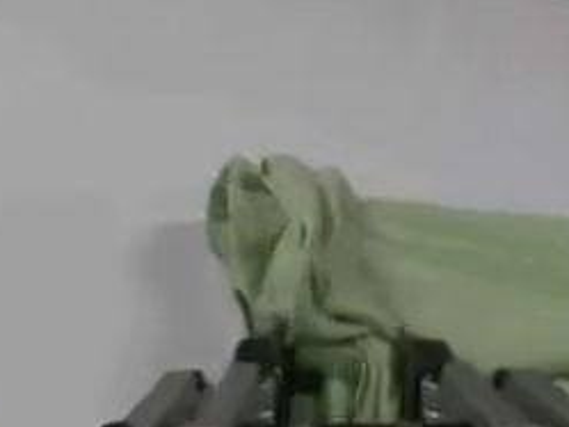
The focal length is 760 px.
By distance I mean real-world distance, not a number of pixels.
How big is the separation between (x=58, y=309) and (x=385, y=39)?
0.993 feet

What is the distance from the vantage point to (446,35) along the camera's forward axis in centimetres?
50.7

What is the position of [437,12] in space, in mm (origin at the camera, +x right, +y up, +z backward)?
(111, 146, -538)

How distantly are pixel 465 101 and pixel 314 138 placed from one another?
0.108 metres

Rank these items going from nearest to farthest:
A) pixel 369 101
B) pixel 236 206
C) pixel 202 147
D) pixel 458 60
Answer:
pixel 236 206 → pixel 202 147 → pixel 369 101 → pixel 458 60

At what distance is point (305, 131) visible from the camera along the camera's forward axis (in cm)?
38.5

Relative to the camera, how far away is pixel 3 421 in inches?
8.96

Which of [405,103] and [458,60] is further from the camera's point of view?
[458,60]

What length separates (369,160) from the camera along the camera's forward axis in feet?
1.216

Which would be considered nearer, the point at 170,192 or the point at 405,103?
the point at 170,192

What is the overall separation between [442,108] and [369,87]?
0.142 ft

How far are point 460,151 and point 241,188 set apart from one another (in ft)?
0.434

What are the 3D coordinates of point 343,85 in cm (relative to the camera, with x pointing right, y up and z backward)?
(3.4, 7.4, -43.0)

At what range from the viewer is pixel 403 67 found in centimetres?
45.9

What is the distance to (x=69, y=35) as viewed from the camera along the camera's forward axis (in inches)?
17.25

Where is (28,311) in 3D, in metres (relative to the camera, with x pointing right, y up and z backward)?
(-0.088, -0.034, -0.263)

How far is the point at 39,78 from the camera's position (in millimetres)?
395

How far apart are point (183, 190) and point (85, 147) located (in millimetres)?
55

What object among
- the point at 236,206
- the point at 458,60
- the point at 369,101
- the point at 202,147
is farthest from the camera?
the point at 458,60

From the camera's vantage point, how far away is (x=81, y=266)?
285 millimetres

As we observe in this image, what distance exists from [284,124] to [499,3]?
273 mm

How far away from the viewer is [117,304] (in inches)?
10.69

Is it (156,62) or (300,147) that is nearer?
(300,147)
